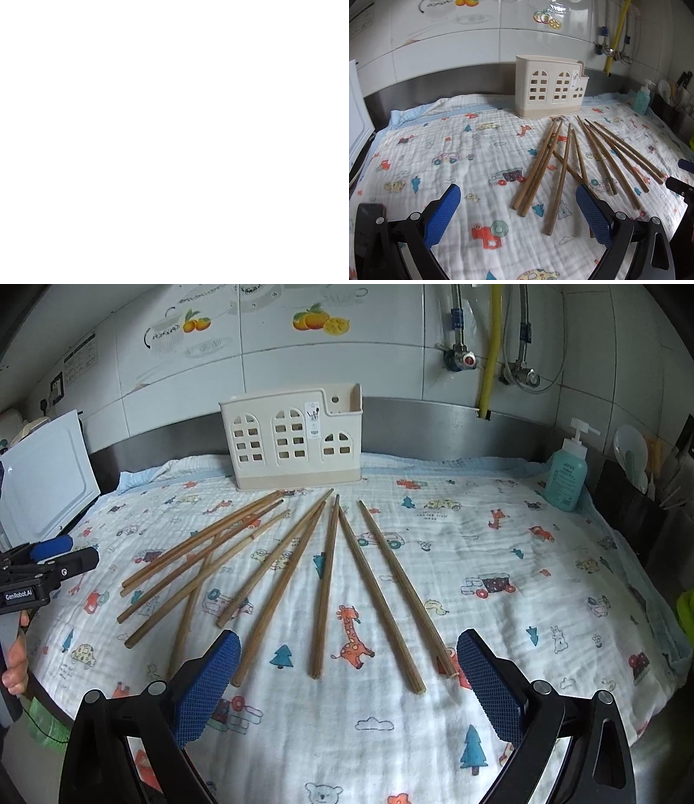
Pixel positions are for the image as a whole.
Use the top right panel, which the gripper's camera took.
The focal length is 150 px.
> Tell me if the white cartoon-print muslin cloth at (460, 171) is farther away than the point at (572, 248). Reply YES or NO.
YES
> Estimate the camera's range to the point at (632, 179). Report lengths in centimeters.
about 20 cm
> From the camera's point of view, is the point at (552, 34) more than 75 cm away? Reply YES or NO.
NO
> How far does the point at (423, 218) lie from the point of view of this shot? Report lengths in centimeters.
about 6 cm
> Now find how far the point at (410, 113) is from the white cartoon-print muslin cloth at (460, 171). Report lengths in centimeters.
about 28 cm
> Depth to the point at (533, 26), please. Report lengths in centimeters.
about 34 cm
